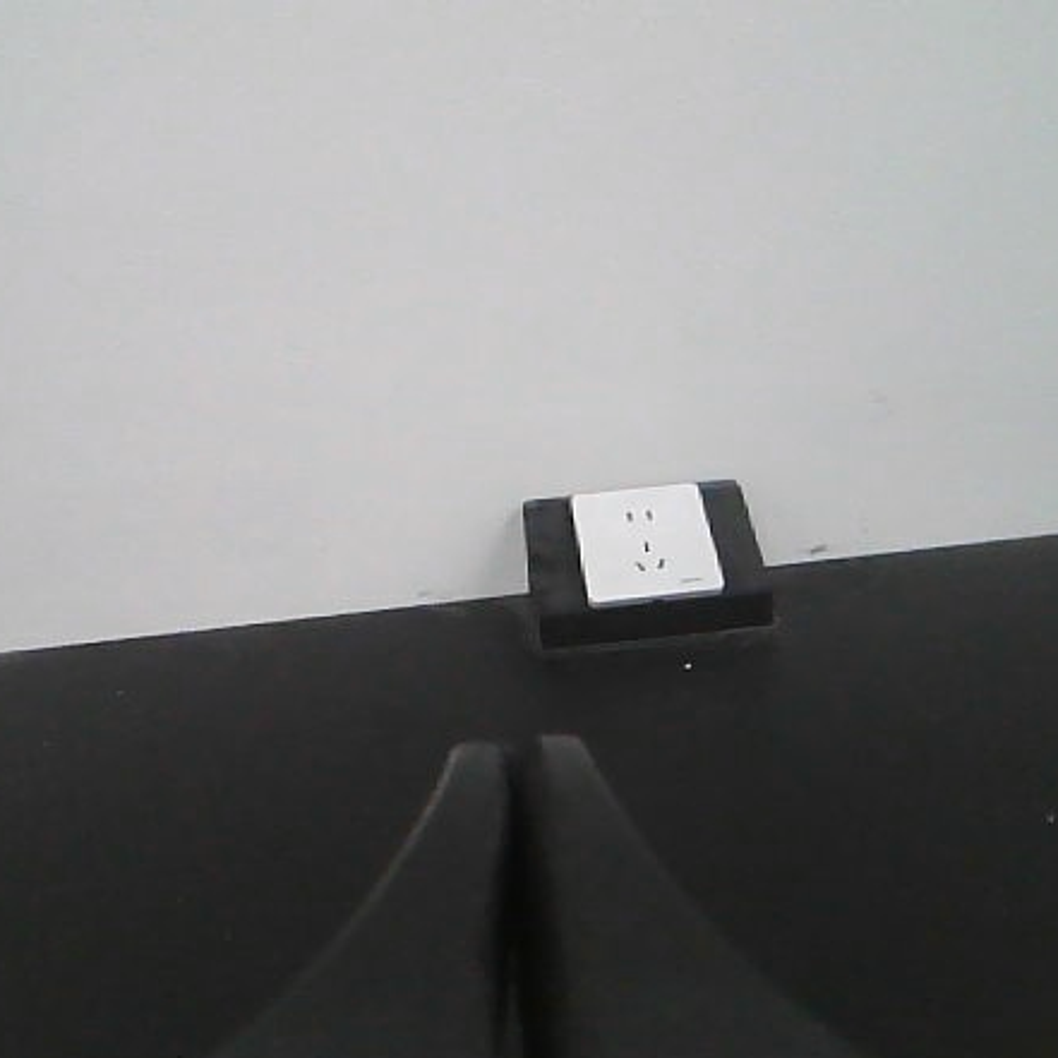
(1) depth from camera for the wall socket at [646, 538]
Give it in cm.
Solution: 76.3cm
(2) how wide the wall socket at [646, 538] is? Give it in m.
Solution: 0.086m
